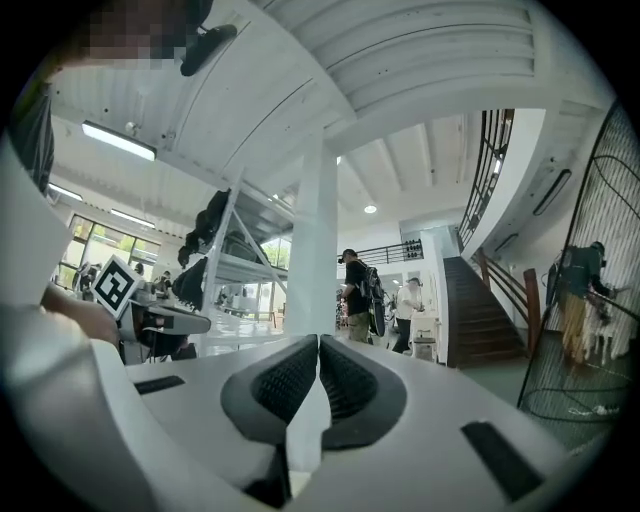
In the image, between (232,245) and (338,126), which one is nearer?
(232,245)

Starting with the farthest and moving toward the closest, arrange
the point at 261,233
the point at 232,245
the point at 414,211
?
the point at 414,211 → the point at 261,233 → the point at 232,245

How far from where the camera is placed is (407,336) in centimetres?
248.7

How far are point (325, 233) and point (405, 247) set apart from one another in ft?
19.597

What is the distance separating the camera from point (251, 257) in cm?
97.6

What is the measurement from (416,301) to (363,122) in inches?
118.21

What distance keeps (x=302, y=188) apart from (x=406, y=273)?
5696 mm

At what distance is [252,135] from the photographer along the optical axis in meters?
1.269

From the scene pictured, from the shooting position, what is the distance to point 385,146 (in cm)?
394.9

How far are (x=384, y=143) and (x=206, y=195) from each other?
5009mm

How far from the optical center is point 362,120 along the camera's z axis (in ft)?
3.089

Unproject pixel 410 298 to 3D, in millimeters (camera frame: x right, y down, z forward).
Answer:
(1758, 805, 2617)

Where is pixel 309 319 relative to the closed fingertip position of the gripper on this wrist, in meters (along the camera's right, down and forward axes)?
(-0.048, 0.267, 0.630)

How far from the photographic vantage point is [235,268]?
0.978 m

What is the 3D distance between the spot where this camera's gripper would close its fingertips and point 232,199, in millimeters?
832

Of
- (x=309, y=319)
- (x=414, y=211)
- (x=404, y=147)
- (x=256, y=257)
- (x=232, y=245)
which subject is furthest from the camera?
(x=414, y=211)

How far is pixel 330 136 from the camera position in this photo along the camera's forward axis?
1120mm

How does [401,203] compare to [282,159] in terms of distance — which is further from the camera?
[401,203]

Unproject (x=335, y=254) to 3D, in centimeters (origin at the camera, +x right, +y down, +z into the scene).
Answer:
(10.4, -1.9, 102.2)

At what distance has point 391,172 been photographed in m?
4.815

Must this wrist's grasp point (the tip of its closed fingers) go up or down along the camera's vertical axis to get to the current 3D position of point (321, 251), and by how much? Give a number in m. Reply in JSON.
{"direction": "up", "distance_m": 0.087}

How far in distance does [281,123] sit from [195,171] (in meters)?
1.344

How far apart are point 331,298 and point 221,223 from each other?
0.745m

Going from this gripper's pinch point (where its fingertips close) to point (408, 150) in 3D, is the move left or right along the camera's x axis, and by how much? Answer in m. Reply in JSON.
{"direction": "right", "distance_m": 2.946}

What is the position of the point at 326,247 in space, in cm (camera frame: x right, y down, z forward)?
(3.9, -6.1, 94.3)

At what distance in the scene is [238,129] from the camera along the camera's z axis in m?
1.182

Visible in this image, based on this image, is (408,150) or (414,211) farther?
(414,211)
